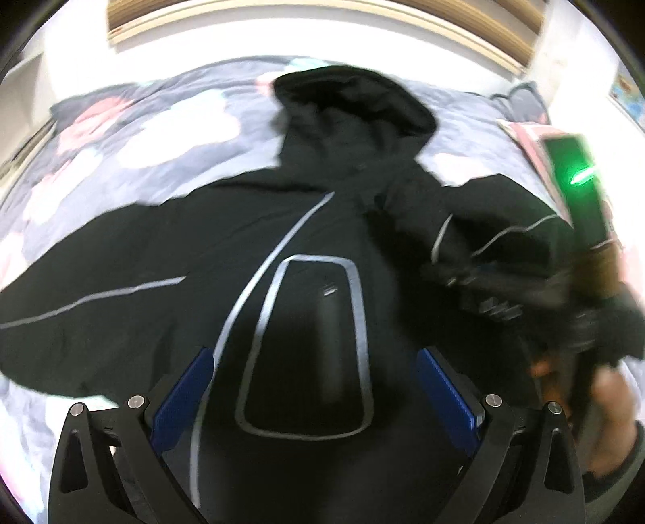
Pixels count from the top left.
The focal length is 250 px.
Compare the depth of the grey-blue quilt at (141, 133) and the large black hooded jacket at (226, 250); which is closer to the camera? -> The large black hooded jacket.
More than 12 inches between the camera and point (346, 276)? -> No.
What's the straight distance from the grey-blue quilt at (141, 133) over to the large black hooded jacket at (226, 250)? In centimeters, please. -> Approximately 41.4 centimeters.
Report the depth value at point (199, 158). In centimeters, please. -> Approximately 33.0 centimeters.
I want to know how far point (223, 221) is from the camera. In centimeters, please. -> Approximately 25.0 centimeters.
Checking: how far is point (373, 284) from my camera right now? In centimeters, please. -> Approximately 22.6 centimeters.
